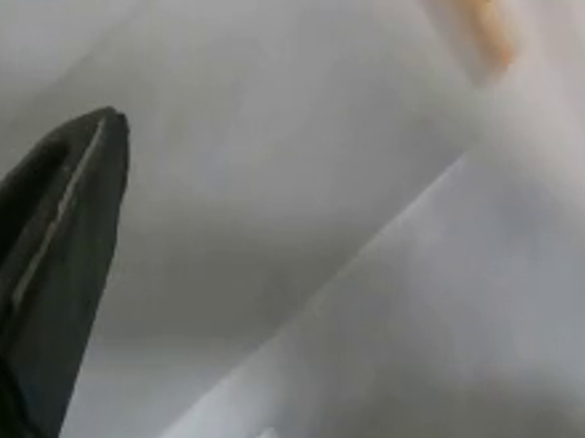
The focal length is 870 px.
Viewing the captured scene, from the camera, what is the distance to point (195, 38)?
66.4cm

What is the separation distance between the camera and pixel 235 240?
0.82 metres

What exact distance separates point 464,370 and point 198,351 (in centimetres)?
26.8

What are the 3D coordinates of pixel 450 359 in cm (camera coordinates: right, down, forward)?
(15.1, 13.2, 81.7)

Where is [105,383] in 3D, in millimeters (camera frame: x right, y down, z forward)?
(-174, 156, 868)

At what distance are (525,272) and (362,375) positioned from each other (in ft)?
0.62

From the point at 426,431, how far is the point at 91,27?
0.46m

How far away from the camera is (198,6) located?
0.65m

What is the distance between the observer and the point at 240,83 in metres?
0.71

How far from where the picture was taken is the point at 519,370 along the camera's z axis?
775mm

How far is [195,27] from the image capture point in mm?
656

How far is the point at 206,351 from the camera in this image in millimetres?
903

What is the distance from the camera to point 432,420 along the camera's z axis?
0.80 m

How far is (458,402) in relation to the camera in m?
0.80

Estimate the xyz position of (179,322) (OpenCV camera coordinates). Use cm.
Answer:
(-10.4, 9.8, 86.1)
